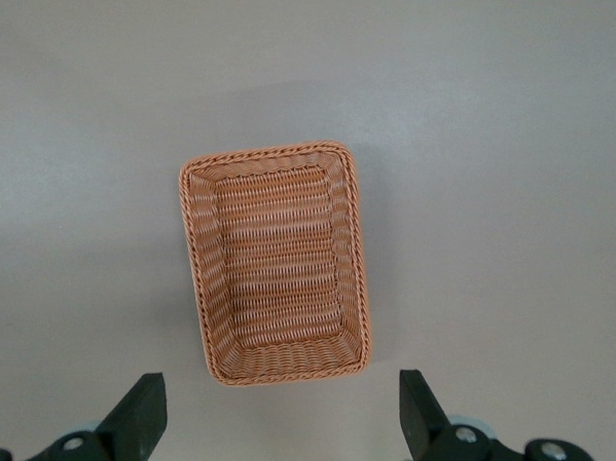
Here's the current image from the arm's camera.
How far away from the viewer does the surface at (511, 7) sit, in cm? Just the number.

56.0

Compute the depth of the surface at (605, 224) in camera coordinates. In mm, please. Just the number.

599

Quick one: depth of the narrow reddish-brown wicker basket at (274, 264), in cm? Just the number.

62.2

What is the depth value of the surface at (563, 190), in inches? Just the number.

23.4

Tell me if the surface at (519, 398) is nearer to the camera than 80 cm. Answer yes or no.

yes

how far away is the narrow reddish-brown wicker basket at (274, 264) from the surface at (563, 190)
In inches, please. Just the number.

17.8

